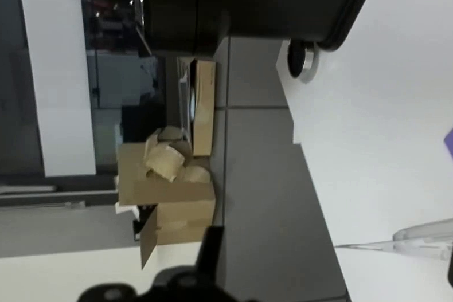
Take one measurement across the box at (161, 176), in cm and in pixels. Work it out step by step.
Actual span ≈ 40.8 cm
Opposite edges: (148, 139), (185, 241)
Span in pixels = √((185 − 148)² + (241 − 139)²) = 109 px
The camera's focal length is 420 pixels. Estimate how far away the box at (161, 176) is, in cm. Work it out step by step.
Distance from the camera = focal length × actual span ÷ span in pixels = 420 × 40.8 ÷ 109 = 157.2 cm
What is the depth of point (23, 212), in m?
1.847
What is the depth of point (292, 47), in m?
0.813
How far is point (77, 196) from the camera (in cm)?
190.8
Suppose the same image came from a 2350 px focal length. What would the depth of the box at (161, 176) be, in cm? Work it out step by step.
Distance from the camera = focal length × actual span ÷ span in pixels = 2350 × 40.8 ÷ 109 = 879.6 cm
